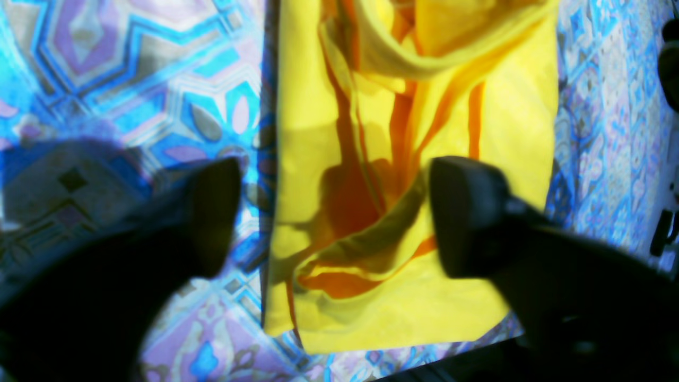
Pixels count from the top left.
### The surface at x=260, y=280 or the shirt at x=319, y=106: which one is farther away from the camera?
The surface at x=260, y=280

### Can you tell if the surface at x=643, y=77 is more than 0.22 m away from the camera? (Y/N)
Y

